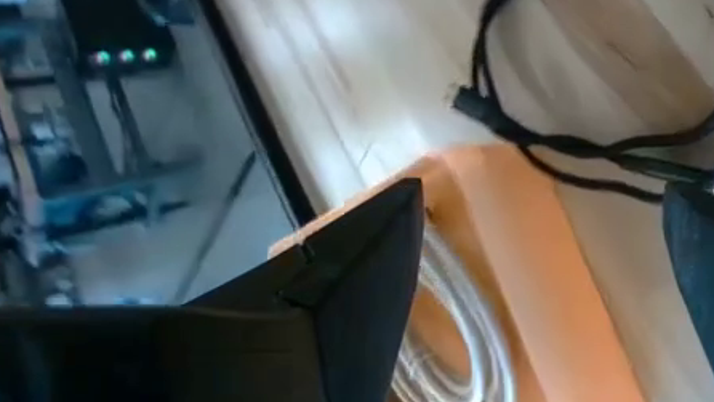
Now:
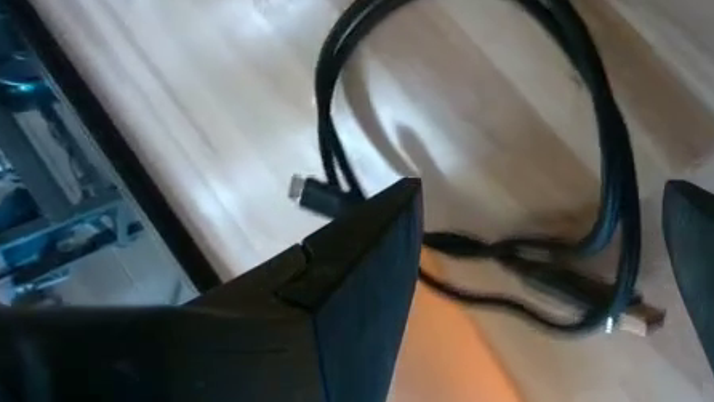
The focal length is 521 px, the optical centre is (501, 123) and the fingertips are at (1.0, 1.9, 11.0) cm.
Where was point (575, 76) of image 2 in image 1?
out of view
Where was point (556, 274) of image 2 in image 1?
[661, 164]
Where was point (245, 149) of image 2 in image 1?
[382, 82]
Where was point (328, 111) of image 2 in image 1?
[485, 39]
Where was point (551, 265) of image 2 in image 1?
[658, 159]
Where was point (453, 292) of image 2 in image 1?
[574, 178]
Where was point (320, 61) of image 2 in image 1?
[486, 0]
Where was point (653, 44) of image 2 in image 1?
out of view
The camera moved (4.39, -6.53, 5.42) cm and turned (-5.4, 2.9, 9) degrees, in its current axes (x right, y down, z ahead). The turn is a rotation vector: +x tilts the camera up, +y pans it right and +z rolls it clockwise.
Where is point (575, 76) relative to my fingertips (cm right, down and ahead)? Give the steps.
In image 1: out of view, so can't triangulate
Estimated depth ≈ 15.9 cm
Right of the camera = (x − centre x) × depth / focal length = (575 − 501) × 15.9 / 521 = 2.3 cm
Down from the camera = (y − centre y) × depth / focal length = (76 − 123) × 15.9 / 521 = -1.4 cm
From the fingertips = (right, down, depth) − fingertips = (2.3, -1.4, 15.9) − (1.0, 1.9, 11.0) = (1.3, -3.3, 4.9) cm
Is that point where the fingertips would close? no
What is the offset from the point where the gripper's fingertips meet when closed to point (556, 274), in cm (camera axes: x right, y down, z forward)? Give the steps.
In image 1: (661, 164)
Lens distortion: small
With the camera's turn undone = (661, 164) rotated by (5.4, -2.9, -9) degrees = (633, 92)
Shift in y = 92 − 274 = -182 px
Pixels from centre = 92 − 123 = -31 px
Depth = (focal length × move down − pixels from centre × move ahead) / shift = (521 × (-6.53) − (-31) × 5.42) / (-182) = (-3402.13 − (-168.02)) / (-182) = -3234.11 / (-182) = 17.8 cm
Right of the camera = (x − centre x) × depth / focal length = (556 − 501) × 17.8 / 521 = 1.9 cm
Down from the camera = (y − centre y) × depth / focal length = (274 − 123) × 17.8 / 521 = 5.2 cm
From the fingertips = (right, down, depth) − fingertips = (1.9, 5.2, 17.8) − (1.0, 1.9, 11.0) = (0.9, 3.3, 6.8) cm
Is that point where the fingertips would close? no
